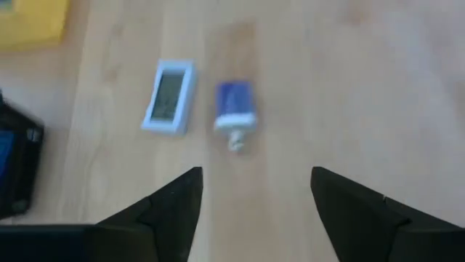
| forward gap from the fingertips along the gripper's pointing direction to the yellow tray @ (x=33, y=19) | 16 cm |
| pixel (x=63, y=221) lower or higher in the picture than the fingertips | Lower |
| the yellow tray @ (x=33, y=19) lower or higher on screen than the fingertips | Higher |
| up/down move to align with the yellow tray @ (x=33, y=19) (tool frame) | 8 cm up |
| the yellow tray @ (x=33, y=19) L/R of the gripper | Left |
